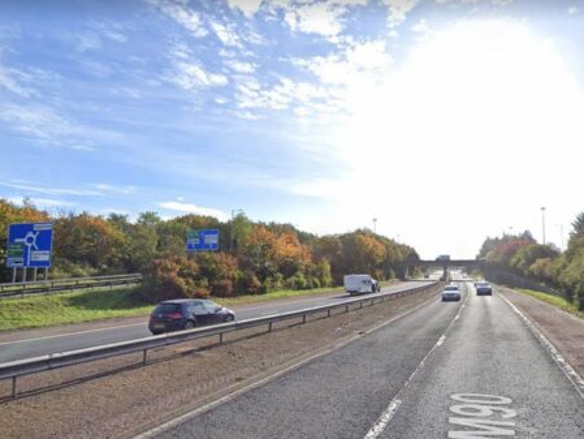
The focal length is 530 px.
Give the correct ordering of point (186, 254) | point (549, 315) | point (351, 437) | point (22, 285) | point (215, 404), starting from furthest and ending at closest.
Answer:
point (186, 254) > point (22, 285) > point (549, 315) > point (215, 404) > point (351, 437)

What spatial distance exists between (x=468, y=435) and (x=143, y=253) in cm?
6682

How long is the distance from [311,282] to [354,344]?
2234 inches

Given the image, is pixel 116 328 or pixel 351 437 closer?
pixel 351 437

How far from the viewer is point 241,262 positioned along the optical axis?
57.1 meters

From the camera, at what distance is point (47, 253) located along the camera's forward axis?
33.7m

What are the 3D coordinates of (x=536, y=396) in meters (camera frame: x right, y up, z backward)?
(4.51, -3.26, -9.63)

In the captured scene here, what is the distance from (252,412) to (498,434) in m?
3.69

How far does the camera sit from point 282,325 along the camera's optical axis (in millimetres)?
23583

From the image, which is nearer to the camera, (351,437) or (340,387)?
(351,437)

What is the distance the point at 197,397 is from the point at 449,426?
4.40 metres

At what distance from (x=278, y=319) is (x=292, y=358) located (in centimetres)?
686

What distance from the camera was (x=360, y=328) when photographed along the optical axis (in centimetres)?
2203

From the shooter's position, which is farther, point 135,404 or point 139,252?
point 139,252

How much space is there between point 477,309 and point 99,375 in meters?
30.0

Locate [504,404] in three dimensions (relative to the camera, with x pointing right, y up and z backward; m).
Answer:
(3.66, -3.19, -9.05)

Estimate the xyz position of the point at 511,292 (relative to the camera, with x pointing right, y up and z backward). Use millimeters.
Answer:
(29472, -9782, -70116)

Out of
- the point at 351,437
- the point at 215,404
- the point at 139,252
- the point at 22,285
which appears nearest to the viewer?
the point at 351,437

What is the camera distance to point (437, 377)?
11.4 m

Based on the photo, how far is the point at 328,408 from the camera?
8699mm

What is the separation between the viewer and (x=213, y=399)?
30.8 feet

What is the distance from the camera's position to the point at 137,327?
25.5 metres

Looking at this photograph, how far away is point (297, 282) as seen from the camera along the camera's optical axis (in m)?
68.4
